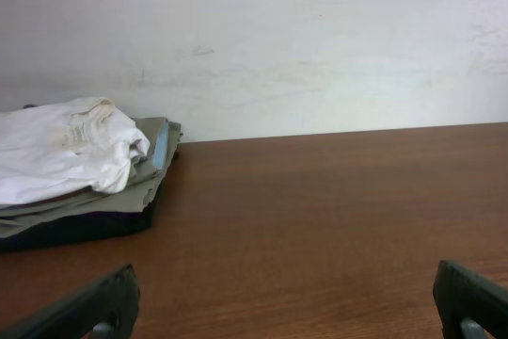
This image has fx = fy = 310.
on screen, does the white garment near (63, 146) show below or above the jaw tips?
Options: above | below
above
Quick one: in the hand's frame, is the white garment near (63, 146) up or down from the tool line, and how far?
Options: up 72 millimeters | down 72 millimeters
down 72 millimeters
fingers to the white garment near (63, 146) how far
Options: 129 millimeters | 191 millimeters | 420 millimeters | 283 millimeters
420 millimeters
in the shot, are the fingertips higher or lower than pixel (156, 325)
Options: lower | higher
higher
